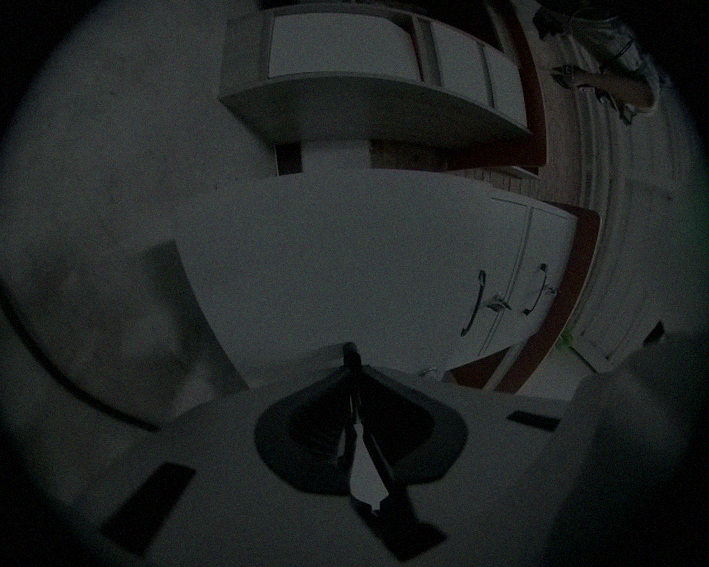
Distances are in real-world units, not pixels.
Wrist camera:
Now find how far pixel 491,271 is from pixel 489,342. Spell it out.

one hundred seventy-seven millimetres

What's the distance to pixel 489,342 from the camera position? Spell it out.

two hundred seventy-nine millimetres

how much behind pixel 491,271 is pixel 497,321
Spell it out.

fifty-two millimetres

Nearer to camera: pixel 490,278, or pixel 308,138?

pixel 490,278

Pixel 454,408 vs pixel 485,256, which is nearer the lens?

pixel 454,408

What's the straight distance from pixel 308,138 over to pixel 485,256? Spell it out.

six hundred two millimetres

